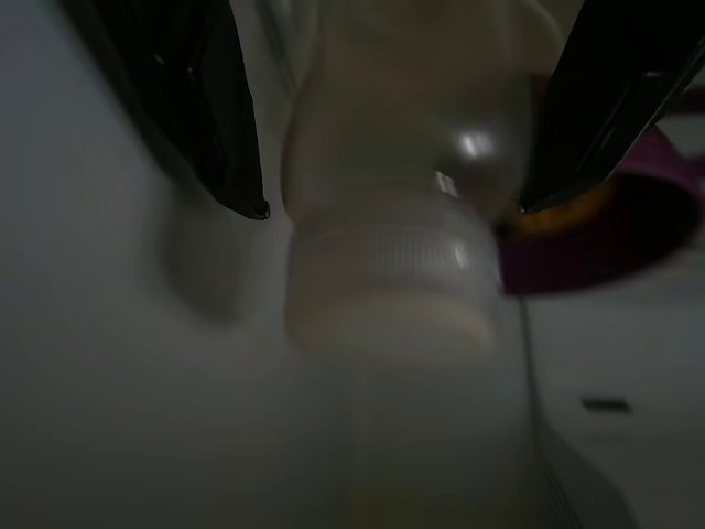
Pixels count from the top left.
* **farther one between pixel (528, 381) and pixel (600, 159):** pixel (528, 381)
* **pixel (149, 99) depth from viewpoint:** 0.070 meters
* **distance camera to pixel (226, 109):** 0.078 meters
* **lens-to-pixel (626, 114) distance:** 0.070 meters
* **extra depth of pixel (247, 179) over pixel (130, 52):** 0.026 meters
